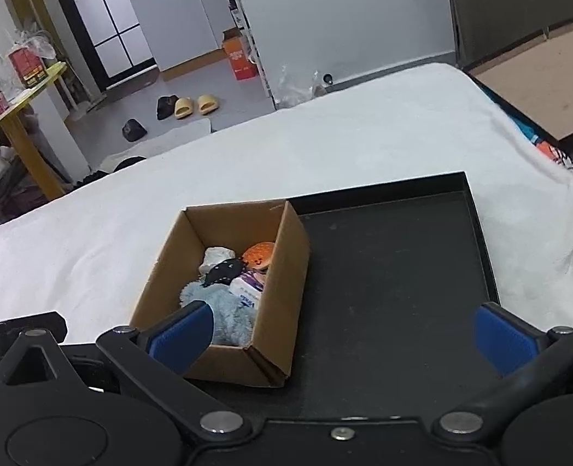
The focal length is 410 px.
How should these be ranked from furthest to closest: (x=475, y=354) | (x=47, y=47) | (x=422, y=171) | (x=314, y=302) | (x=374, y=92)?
(x=47, y=47) → (x=374, y=92) → (x=422, y=171) → (x=314, y=302) → (x=475, y=354)

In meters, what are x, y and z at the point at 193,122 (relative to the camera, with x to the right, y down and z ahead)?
(-0.491, -0.561, 2.022)

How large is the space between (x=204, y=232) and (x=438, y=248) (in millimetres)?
297

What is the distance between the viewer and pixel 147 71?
10.140 feet

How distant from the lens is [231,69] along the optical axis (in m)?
2.46

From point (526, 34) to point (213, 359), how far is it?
3.139 feet

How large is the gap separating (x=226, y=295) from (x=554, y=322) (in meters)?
0.34

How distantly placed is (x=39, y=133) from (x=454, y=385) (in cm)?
197.5

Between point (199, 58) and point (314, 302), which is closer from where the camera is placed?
point (314, 302)

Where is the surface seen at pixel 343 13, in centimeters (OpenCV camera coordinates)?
(22.1, -94.3, 155.7)

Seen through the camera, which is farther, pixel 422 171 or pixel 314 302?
pixel 422 171

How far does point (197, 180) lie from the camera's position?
764 millimetres

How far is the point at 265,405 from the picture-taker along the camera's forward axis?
15.86 inches

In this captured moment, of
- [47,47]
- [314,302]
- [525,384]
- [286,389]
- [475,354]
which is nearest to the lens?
[525,384]

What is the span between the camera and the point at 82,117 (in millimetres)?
2911

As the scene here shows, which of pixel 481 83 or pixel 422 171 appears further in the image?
pixel 481 83

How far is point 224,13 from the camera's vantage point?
8.086 feet

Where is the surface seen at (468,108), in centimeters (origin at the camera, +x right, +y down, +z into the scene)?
(31.8, -21.9, 64.1)

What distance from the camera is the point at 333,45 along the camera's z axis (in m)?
1.65

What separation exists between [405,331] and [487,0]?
30.81 inches

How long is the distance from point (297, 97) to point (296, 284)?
4.412ft

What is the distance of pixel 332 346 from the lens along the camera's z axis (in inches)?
16.84

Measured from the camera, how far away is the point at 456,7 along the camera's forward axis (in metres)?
0.75
